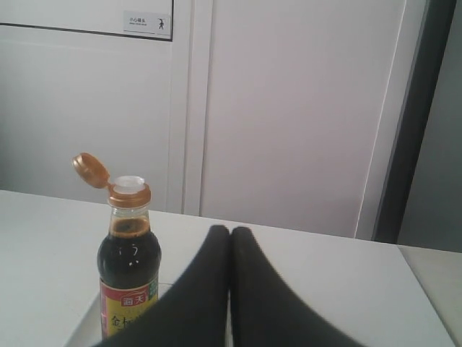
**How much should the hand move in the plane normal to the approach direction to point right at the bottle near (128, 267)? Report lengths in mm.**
99 millimeters left and 158 millimeters down

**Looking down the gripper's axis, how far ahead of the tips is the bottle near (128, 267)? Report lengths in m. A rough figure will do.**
0.20 meters

